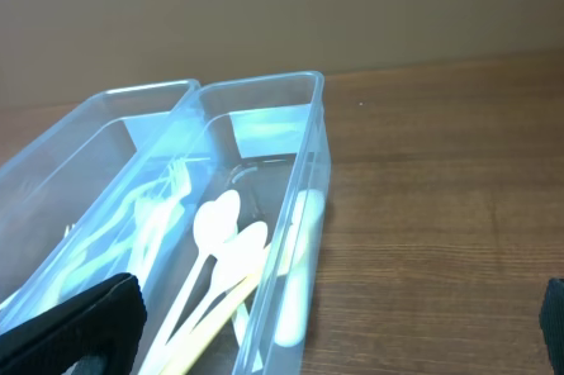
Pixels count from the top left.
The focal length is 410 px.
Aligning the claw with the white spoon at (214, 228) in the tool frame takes 4.3 in to the left and 5.4 in down.
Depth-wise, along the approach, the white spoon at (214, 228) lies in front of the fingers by 8.4 in.
